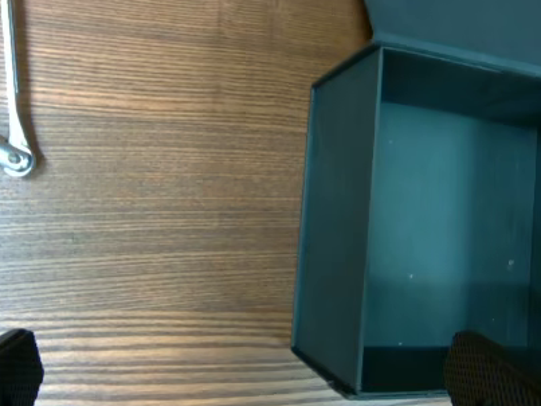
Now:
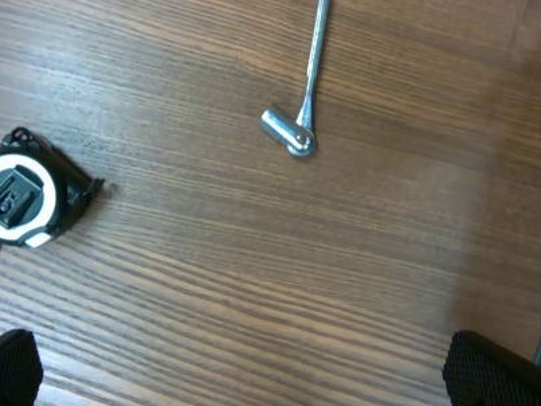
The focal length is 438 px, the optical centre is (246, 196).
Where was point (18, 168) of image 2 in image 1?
out of view
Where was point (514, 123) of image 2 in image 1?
[240, 95]
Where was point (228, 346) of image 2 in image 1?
hidden
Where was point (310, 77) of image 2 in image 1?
[13, 92]
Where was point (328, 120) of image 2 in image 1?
[50, 131]
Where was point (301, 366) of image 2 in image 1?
[87, 387]
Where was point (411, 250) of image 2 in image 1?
[171, 240]
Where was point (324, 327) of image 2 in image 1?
[101, 341]
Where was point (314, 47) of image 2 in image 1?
[10, 60]
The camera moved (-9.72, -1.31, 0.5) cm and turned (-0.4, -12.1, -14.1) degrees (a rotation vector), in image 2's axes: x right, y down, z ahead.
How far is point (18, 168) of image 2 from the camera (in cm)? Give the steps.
Same point in image 1: out of view, so can't triangulate
Depth ≈ 22.8 cm
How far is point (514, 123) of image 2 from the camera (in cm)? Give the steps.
Same point in image 1: (240, 95)
Lens distortion: small
With the camera's turn undone = (240, 95) rotated by (0.4, 12.1, 14.1) degrees = (359, 102)
Parallax in x = 359 - 514 = -155 px
Pixels from centre = 359 - 246 = 113 px
Depth = (focal length · move right - pixels from centre · move ahead) / parallax = (438 · (-9.72) - 113 · 0.5) / (-155) = (-4257.36 - 56.5) / (-155) = -4313.86 / (-155) = 27.8 cm
